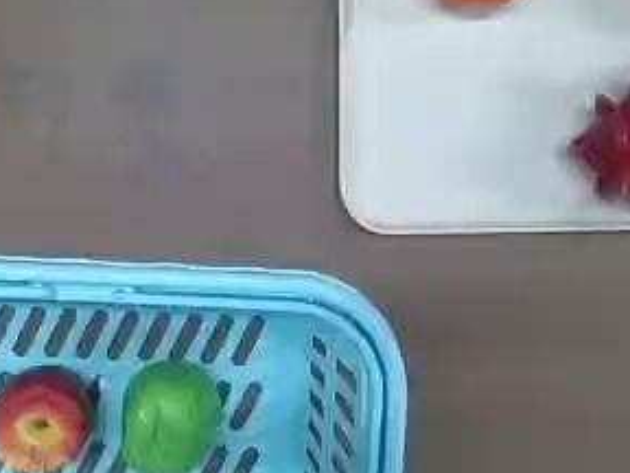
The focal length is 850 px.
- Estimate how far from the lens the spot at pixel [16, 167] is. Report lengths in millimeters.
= 563
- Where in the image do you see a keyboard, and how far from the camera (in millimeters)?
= Not in the image.
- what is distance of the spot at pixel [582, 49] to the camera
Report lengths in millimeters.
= 596
